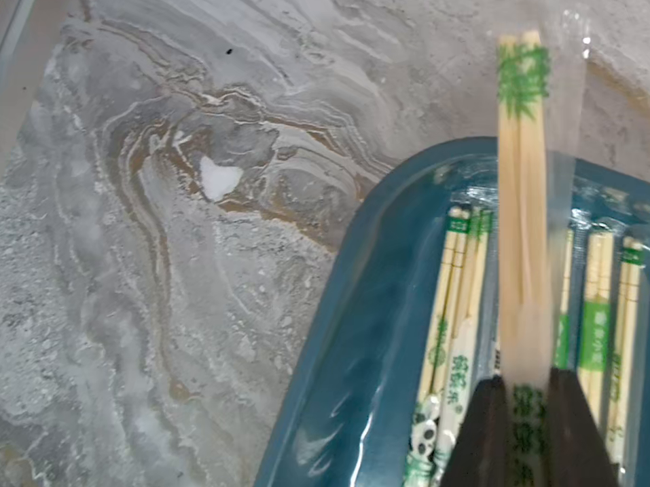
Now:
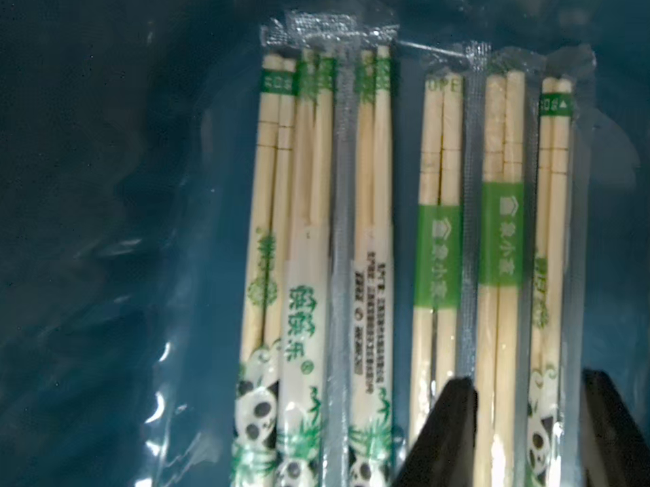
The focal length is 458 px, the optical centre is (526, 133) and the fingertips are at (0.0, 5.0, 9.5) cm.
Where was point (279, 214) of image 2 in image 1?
[451, 308]
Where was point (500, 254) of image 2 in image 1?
[593, 349]
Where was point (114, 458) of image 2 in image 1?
[344, 454]
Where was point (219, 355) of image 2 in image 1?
[403, 393]
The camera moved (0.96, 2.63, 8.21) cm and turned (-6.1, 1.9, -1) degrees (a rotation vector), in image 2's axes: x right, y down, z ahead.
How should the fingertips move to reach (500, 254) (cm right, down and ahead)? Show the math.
Match in image 1: (593, 349)
Lens distortion: small, but non-square pixels can throw off triangulation
Depth by eye ≈ 12.5 cm
Right of the camera ≈ -0.7 cm
Down from the camera ≈ 3.1 cm
From the fingertips = (right, down, depth) - fingertips = (-0.7, 3.1, 12.5) - (0.0, 5.0, 9.5) = (-0.7, -1.9, 3.0) cm
Would the fingertips close on that exact spot? no
